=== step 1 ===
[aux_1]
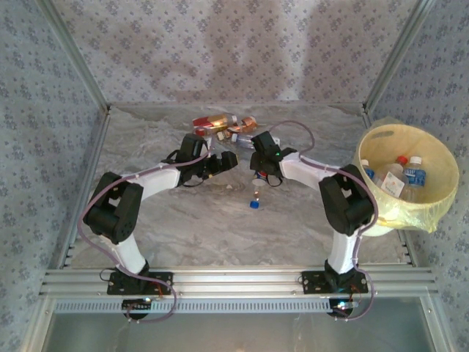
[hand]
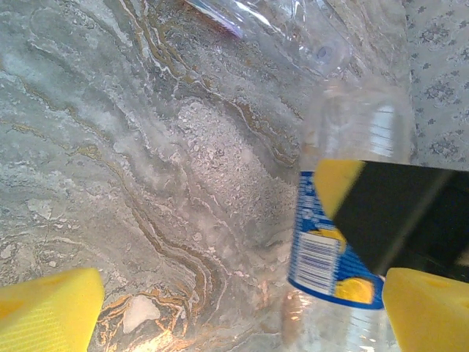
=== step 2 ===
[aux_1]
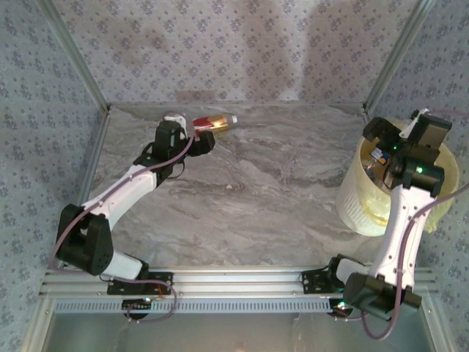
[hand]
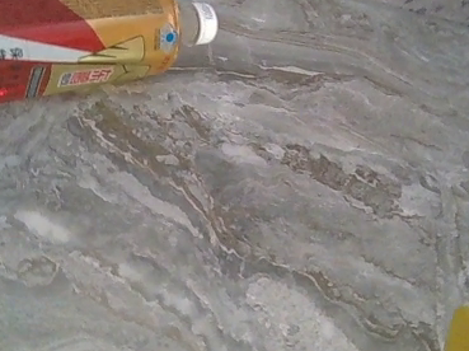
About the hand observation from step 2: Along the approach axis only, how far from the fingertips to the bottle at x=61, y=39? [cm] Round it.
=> 21
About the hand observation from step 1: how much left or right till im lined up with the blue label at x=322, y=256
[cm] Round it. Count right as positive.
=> 5
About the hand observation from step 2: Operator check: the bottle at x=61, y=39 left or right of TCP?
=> left
